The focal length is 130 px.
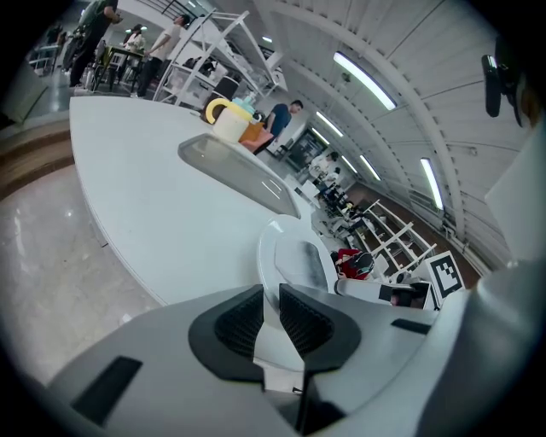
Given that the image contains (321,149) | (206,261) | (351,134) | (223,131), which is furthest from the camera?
(321,149)

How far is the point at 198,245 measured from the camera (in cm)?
14.0

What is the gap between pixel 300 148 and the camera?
4.996 metres

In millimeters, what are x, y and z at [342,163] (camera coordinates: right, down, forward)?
(2780, -2226, 4534)

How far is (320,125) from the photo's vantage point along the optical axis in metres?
4.660

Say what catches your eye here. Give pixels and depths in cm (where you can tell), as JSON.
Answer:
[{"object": "plate", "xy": [269, 247]}, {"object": "yellow-handled mug", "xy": [227, 119], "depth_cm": 40.2}]

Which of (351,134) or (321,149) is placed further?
(321,149)

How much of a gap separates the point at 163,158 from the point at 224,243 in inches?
7.69

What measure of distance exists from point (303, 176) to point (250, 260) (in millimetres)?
3076

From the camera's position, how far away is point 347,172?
4.621 meters

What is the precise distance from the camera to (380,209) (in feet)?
12.399

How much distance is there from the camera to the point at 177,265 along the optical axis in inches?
4.33

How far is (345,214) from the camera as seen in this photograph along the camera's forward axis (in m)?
3.438

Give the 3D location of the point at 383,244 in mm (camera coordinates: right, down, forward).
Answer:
(2997, 679, 2831)

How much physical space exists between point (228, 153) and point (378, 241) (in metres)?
4.276

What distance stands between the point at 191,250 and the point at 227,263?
45 millimetres

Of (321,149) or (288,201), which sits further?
(321,149)

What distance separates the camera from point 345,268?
4.551 feet
